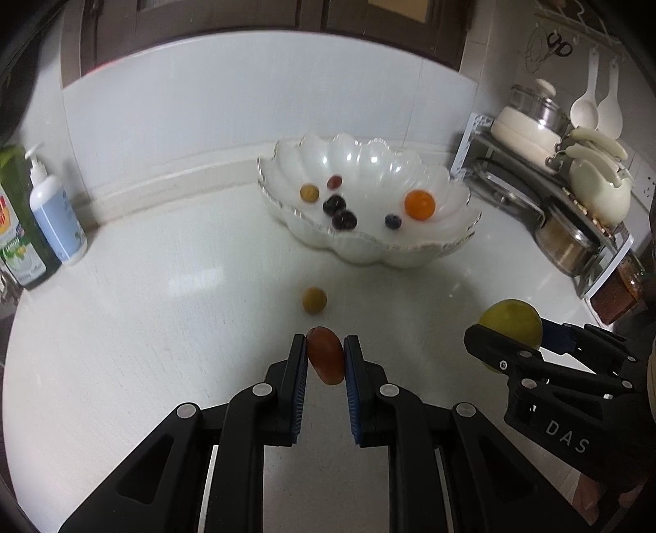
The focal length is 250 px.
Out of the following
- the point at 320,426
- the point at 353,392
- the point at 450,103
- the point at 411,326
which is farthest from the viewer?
the point at 450,103

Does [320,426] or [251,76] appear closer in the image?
[320,426]

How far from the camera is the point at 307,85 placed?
29.4 centimetres

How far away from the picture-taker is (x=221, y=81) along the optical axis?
0.791ft

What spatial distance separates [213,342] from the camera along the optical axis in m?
0.196

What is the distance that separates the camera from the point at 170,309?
210mm

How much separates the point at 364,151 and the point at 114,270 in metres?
0.409

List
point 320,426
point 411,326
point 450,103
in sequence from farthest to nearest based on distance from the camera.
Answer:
point 450,103, point 411,326, point 320,426

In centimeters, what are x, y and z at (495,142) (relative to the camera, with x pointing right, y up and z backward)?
(33.1, 26.3, -35.5)

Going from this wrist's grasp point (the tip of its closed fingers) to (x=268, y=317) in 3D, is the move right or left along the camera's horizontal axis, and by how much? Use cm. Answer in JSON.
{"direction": "left", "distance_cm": 5.0}

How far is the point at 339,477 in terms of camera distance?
0.137 metres

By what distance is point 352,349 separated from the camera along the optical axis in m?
0.106

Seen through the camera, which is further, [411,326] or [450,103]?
[450,103]

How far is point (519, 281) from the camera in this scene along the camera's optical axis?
29.1cm

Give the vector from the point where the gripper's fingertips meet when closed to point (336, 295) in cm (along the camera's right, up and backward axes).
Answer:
(1.1, 1.7, -11.3)

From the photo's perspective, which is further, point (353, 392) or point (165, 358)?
point (165, 358)

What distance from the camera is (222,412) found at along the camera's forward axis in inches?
2.78

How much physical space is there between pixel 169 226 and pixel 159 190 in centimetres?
8.0

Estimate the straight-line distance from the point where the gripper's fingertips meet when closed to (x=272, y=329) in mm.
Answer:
94

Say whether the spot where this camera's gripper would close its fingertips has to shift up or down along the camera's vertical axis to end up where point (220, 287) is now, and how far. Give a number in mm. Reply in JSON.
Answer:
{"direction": "up", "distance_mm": 25}

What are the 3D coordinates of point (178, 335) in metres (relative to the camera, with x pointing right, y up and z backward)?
(-0.132, -0.051, -0.194)

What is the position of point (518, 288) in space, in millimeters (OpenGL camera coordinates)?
(272, -16, -279)

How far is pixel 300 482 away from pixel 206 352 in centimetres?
12.8

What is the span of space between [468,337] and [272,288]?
0.582ft

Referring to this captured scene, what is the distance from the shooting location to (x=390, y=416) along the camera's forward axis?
7.0cm

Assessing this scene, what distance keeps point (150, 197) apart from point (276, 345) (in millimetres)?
310

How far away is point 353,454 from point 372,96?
478 mm
